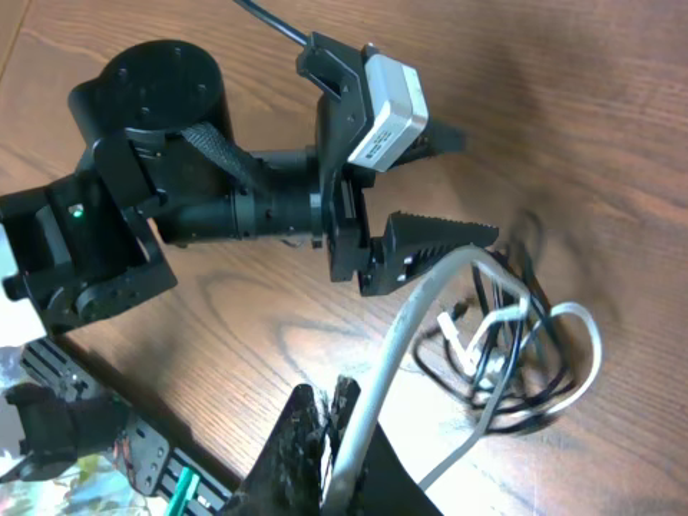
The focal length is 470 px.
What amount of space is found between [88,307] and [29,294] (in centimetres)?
2.9

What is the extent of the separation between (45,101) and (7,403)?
515 millimetres

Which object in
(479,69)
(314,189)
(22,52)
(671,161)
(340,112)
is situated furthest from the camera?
(22,52)

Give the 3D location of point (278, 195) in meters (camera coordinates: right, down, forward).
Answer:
(-0.038, -0.036, 0.270)

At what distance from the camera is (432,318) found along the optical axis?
1.418ft

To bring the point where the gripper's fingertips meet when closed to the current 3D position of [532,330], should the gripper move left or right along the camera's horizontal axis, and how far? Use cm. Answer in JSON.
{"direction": "right", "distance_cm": 16.3}

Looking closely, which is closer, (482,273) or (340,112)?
(340,112)

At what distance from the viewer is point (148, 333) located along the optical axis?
22.22 inches

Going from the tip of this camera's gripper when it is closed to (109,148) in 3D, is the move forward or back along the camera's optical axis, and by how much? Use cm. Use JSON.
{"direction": "forward", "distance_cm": 10.7}

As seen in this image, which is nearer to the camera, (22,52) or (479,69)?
(479,69)

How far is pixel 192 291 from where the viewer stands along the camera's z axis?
1.788ft

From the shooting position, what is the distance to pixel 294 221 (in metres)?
0.277

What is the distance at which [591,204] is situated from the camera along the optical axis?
0.395 m

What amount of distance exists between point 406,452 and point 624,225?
0.266 meters

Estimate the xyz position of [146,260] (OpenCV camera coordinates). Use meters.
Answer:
(-0.111, 0.001, 0.256)

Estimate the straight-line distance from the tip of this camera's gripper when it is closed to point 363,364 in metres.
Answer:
0.366

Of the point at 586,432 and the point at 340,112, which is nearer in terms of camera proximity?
the point at 340,112

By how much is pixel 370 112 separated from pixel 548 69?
0.277m

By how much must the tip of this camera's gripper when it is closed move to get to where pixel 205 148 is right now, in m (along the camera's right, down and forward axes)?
(-0.060, -0.087, 0.124)

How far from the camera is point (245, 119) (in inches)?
21.43

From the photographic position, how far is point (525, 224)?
1.353 ft

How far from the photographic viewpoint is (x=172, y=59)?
216 mm

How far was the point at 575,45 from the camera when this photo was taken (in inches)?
16.31

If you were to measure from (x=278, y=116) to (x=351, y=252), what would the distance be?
30.7 cm

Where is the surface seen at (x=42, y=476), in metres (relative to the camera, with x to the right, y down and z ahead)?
(-0.282, 0.205, 0.414)

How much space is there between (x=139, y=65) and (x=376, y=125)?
116 mm

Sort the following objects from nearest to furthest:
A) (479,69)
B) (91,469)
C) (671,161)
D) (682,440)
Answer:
(682,440), (671,161), (479,69), (91,469)
